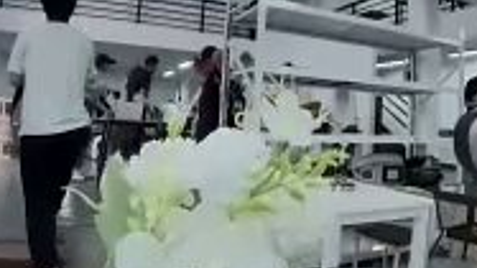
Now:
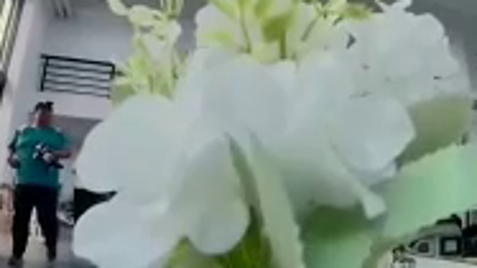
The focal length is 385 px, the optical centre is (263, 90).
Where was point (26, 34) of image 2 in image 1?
out of view
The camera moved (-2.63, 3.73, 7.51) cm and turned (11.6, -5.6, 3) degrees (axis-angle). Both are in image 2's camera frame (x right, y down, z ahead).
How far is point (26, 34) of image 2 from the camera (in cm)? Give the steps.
Match in image 1: out of view, so can't triangulate
Depth ≈ 569.4 cm
